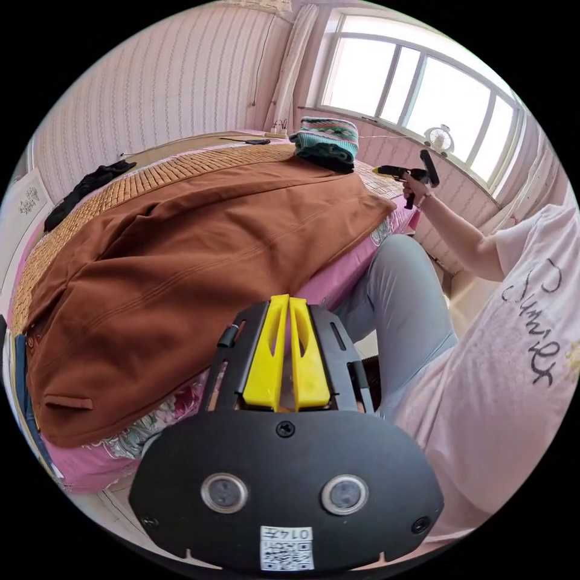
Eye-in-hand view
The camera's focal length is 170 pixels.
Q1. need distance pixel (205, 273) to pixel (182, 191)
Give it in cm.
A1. 39.0 centimeters

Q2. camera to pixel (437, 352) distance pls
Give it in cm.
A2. 28.3 centimeters

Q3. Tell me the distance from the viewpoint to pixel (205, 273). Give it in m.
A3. 0.210 meters

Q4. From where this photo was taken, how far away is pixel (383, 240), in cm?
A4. 45.5 centimeters

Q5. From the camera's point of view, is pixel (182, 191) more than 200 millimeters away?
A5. yes

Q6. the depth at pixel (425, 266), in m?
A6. 0.365 meters

